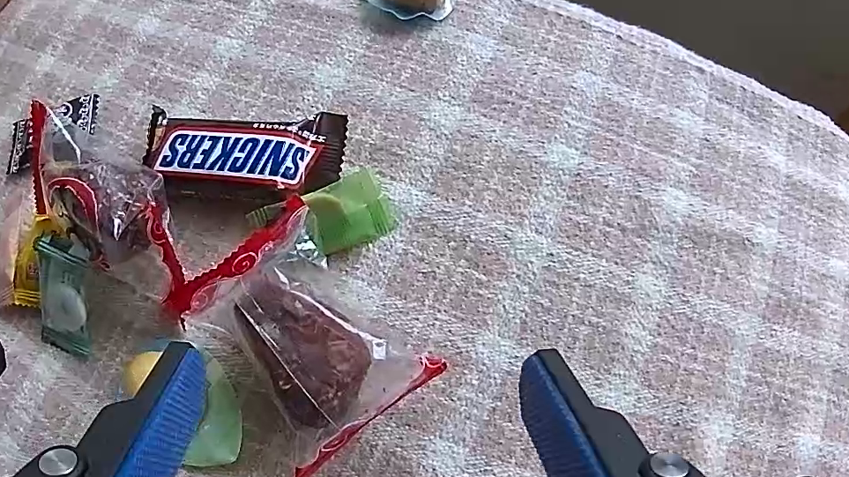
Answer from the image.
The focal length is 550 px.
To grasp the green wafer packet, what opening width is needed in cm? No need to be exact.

Around 3 centimeters.

